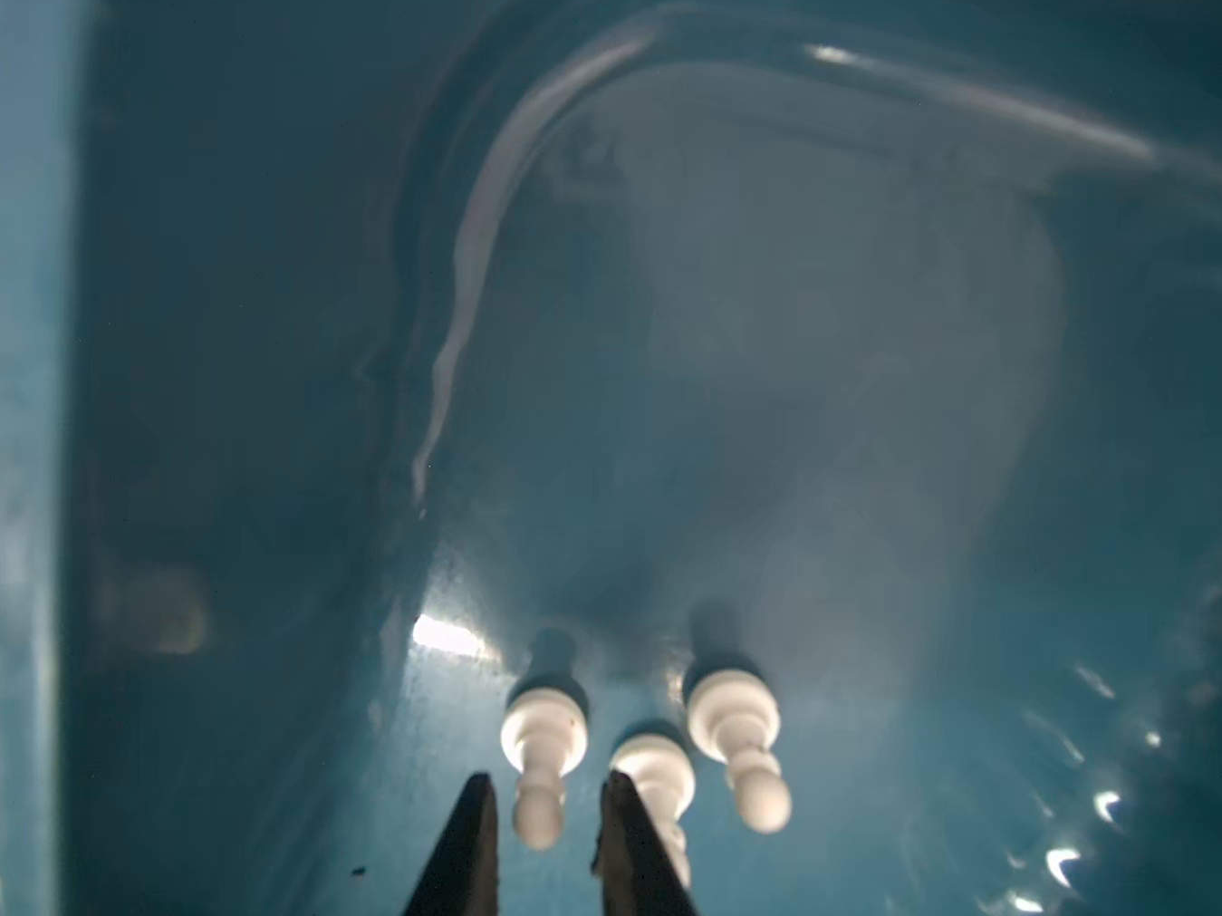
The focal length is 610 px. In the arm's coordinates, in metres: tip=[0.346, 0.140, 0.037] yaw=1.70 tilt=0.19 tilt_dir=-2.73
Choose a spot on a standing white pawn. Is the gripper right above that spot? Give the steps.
Standing white pawn: pixel (539, 746)
Going straight down, the gripper lands at: (536, 791)
Error right in the image ≈ 0.000 m
Error up in the image ≈ 0.001 m
Image right, in the arm's axes = (cos(yaw), sin(yaw)) = (cos(1.70), sin(1.70)) = (-0.129, 0.992)
Image up, in the arm's axes = (-sin(yaw), cos(yaw)) = (-0.992, -0.129)
Move = error right × image right + error up × image up = 0.000 × (-0.129, 0.992) + 0.001 × (-0.992, -0.129) = (-0.001, 0.000) m
New position = tip + move = (0.346, 0.140) + (-0.001, 0.000) = (0.345, 0.140) m
Distance to move = √((-0.001)² + 0.000²) = 0.001 m
Lined up (within 0.02 m)? 0.001 < 0.02, so yes
